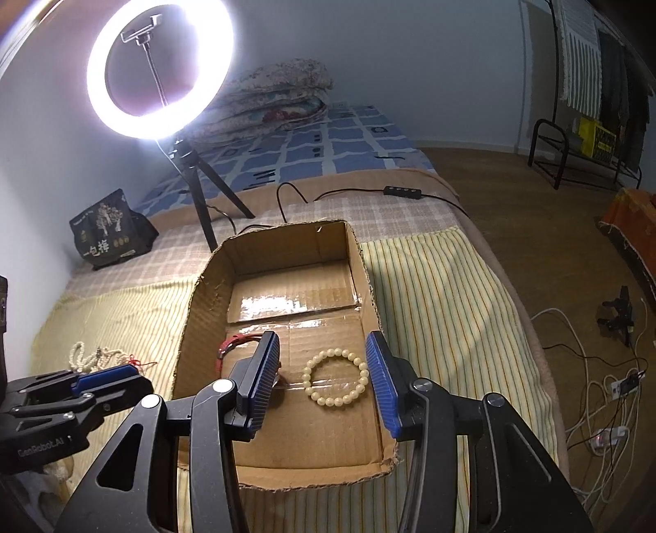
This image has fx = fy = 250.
which one closer to camera, the spot at (x=381, y=452) or the bed at (x=328, y=148)?
Options: the spot at (x=381, y=452) | the bed at (x=328, y=148)
the spot at (x=381, y=452)
which one closer to camera, the cardboard box at (x=197, y=320) or the spot at (x=513, y=126)?
Options: the spot at (x=513, y=126) | the cardboard box at (x=197, y=320)
the cardboard box at (x=197, y=320)
which one closer to camera, the spot at (x=110, y=305) or the spot at (x=422, y=366)?
Options: the spot at (x=422, y=366) | the spot at (x=110, y=305)
the spot at (x=422, y=366)
which one closer to camera, the spot at (x=408, y=431) or the spot at (x=476, y=282)?
Options: the spot at (x=476, y=282) | the spot at (x=408, y=431)
the spot at (x=408, y=431)
In this image, is the spot at (x=428, y=248) over 18 centimetres away from the camera?
Options: No | Yes
Yes
What's the length of the vector from the spot at (x=476, y=282) to the cardboard box at (x=197, y=320)?
Options: 32 centimetres | 21 centimetres
32 centimetres
Now find how far the spot at (x=513, y=126) is from the bed at (x=328, y=148).
Options: 42 centimetres | 160 centimetres | 21 centimetres | 82 centimetres
160 centimetres
Now find how far the spot at (x=381, y=452) is from the spot at (x=428, y=248).
Options: 25 centimetres | 13 centimetres
25 centimetres
